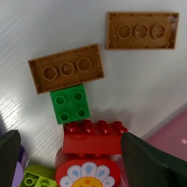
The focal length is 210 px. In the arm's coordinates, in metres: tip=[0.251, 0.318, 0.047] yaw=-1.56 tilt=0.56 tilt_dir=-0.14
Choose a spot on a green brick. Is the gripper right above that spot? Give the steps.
Green brick: pixel (71, 104)
Spot straight below the gripper: (63, 116)
Offset right in the picture ≈ 0.007 m
Offset up in the picture ≈ 0.012 m
Picture right, in the arm's axes = (cos(yaw), sin(yaw)) = (cos(-1.56), sin(-1.56)) = (0.011, -1.000)
Picture up, in the arm's axes = (-sin(yaw), cos(yaw)) = (1.000, 0.011)
Move = offset right · picture right + offset up · picture up = 0.007 · (0.011, -1.000) + 0.012 · (1.000, 0.011) = (0.012, -0.007) m
Target = tip + move = (0.251, 0.318) + (0.012, -0.007) = (0.263, 0.311) m
Length of the move = √(0.012² + (-0.007)²) = 0.014 m
Lined up (within 0.02 m)? 0.014 < 0.02, so yes
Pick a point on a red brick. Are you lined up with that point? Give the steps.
Red brick: pixel (92, 137)
Spot straight below the gripper: (63, 116)
Offset right in the picture ≈ 0.026 m
Offset up in the picture ≈ -0.016 m
Picture right, in the arm's axes = (cos(yaw), sin(yaw)) = (cos(-1.56), sin(-1.56)) = (0.011, -1.000)
Picture up, in the arm's axes = (-sin(yaw), cos(yaw)) = (1.000, 0.011)
Move = offset right · picture right + offset up · picture up = 0.026 · (0.011, -1.000) + (-0.016) · (1.000, 0.011) = (-0.016, -0.026) m
Target = tip + move = (0.251, 0.318) + (-0.016, -0.026) = (0.235, 0.292) m
Length of the move = √((-0.016)² + (-0.026)²) = 0.031 m
Lined up (within 0.02 m)? 0.031 ≥ 0.02, so no
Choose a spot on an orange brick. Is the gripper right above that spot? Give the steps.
Orange brick: pixel (66, 69)
Spot straight below the gripper: (63, 116)
Offset right in the picture ≈ 0.004 m
Offset up in the picture ≈ 0.042 m
Picture right, in the arm's axes = (cos(yaw), sin(yaw)) = (cos(-1.56), sin(-1.56)) = (0.011, -1.000)
Picture up, in the arm's axes = (-sin(yaw), cos(yaw)) = (1.000, 0.011)
Move = offset right · picture right + offset up · picture up = 0.004 · (0.011, -1.000) + 0.042 · (1.000, 0.011) = (0.042, -0.004) m
Target = tip + move = (0.251, 0.318) + (0.042, -0.004) = (0.293, 0.314) m
Length of the move = √(0.042² + (-0.004)²) = 0.042 m
Lined up (within 0.02 m)? 0.042 ≥ 0.02, so no
